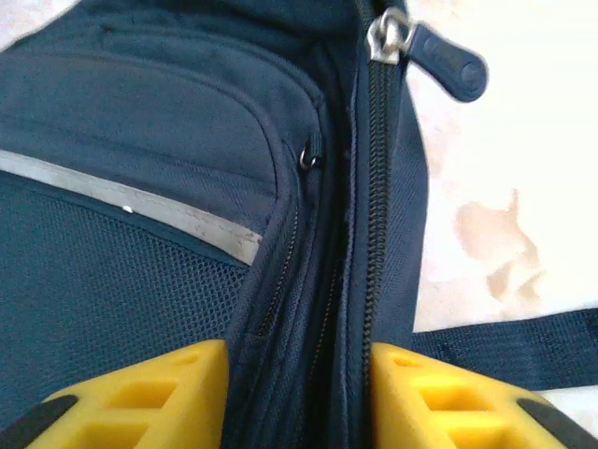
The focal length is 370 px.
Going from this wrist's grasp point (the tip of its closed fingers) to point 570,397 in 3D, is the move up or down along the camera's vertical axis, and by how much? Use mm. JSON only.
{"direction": "down", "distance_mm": 24}

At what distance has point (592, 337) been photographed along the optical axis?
0.414ft

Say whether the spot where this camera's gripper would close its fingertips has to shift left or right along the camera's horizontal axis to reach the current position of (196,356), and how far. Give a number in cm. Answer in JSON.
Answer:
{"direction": "left", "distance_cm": 2.2}

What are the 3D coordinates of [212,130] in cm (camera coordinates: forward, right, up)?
(13.2, -2.9, 3.5)

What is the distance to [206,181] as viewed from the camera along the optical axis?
12.5cm

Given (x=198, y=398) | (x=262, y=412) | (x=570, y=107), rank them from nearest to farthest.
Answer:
(x=198, y=398)
(x=262, y=412)
(x=570, y=107)

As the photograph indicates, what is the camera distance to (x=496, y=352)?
13.5cm

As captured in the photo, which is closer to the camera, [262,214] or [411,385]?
[411,385]

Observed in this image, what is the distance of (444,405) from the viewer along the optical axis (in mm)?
73

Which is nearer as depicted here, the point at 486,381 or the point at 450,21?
the point at 486,381

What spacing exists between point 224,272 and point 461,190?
0.11 m

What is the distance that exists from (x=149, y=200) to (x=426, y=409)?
10.8 cm

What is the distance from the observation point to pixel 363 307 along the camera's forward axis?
79mm

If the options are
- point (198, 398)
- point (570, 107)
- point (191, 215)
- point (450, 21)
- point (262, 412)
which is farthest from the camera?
point (450, 21)

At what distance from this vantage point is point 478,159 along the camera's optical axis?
0.16m

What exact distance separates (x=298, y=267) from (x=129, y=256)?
0.06 metres

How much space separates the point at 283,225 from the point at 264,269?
0.047ft

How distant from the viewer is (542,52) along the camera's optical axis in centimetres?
15.9

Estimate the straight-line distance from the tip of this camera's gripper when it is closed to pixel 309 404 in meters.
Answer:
0.01

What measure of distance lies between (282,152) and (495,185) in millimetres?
93

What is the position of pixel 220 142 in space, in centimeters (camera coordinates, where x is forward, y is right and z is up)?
(12.9, -2.6, 3.0)

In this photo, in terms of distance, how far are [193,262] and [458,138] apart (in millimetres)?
124

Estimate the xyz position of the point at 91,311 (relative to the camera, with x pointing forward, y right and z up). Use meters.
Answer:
(0.128, -0.071, -0.029)

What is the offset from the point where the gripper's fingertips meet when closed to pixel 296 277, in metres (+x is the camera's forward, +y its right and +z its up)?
(0.013, 0.000, 0.020)

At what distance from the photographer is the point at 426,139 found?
6.58 inches

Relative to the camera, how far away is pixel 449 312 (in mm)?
145
